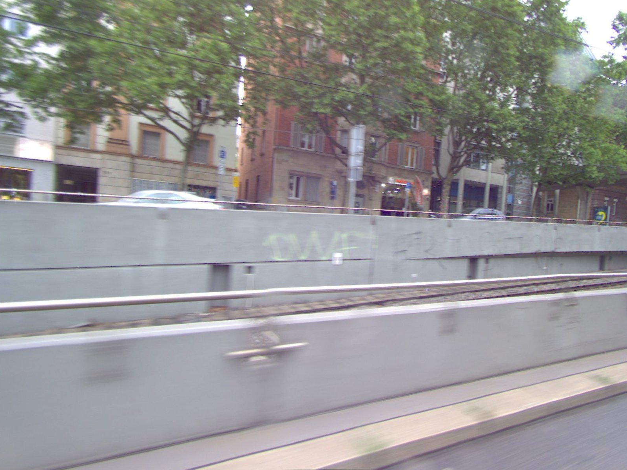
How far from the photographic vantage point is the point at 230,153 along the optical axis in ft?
94.8

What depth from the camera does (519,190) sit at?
137ft

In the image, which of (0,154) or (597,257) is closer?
(597,257)

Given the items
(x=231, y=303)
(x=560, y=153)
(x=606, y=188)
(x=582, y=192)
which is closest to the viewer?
(x=231, y=303)

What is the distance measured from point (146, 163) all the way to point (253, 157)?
36.5ft

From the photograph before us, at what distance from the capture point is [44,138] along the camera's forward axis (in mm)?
24356

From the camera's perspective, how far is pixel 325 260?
40.5 ft

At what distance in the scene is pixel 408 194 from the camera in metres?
35.7

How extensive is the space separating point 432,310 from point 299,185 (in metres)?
21.3

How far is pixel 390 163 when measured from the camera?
3382cm

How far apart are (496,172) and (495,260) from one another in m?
26.8

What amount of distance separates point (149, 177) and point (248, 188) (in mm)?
11792

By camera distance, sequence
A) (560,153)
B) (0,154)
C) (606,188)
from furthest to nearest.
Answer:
1. (606,188)
2. (560,153)
3. (0,154)

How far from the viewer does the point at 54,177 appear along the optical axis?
2547cm

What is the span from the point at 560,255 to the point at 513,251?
3899 millimetres

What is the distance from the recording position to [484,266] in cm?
1574

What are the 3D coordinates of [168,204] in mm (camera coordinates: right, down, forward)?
(-4602, -934, 12568)

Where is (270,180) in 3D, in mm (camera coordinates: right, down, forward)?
(-3362, -4104, 30381)

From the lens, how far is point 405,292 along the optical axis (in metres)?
13.1

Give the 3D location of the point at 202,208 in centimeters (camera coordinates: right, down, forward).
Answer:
(-300, -68, 1059)

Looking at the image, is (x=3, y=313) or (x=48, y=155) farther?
(x=48, y=155)

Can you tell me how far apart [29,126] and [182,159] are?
8.64 metres

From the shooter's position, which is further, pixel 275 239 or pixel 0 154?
pixel 0 154
